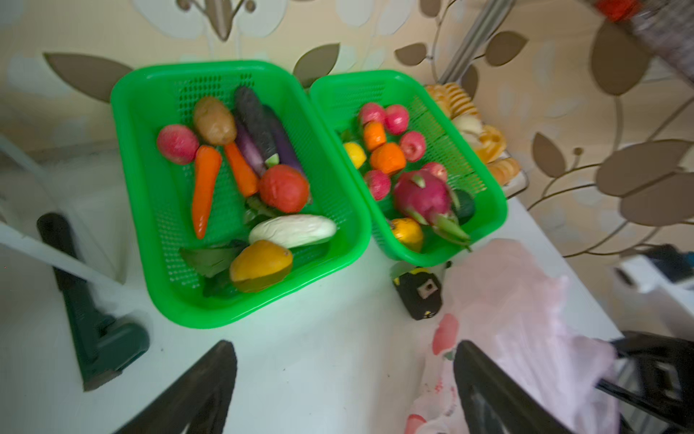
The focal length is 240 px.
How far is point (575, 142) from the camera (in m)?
0.529
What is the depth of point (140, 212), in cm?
26.9
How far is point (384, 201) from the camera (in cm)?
47.0
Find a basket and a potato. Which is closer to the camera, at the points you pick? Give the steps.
Basket: pixel (134, 158), depth ≈ 29.5 cm
Potato: pixel (214, 120), depth ≈ 37.5 cm
Comparison: 29.5 < 37.5
Closer: basket
